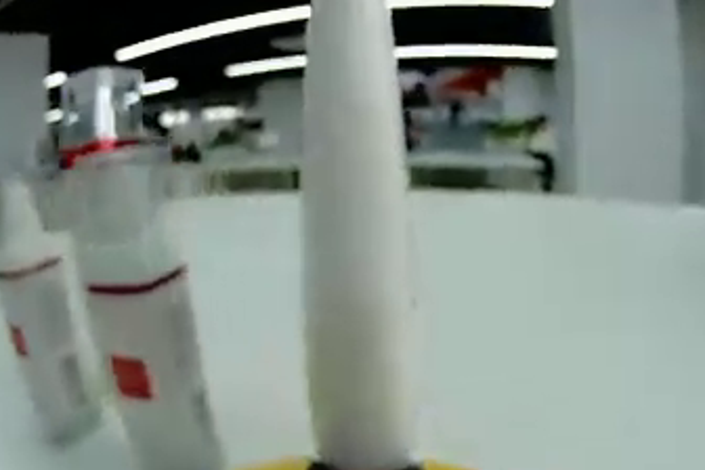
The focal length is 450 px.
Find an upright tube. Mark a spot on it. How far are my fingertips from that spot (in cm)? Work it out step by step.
Where the fingertips would meet: pixel (409, 451), depth ≈ 12.8 cm
Upright tube: pixel (355, 145), depth ≈ 8.8 cm
Forward = object depth - fingertip depth = 8.8 - 12.8 = -4.0 cm
Right of the fingertips ≈ -1.5 cm
Down from the fingertips ≈ -8.1 cm
Distance = √(forward² + right² + down²) = √((-4.0)² + (-1.5)² + (-8.1)²) = 9.2 cm
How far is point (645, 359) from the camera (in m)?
0.227
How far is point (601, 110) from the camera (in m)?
2.211
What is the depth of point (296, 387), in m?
0.228
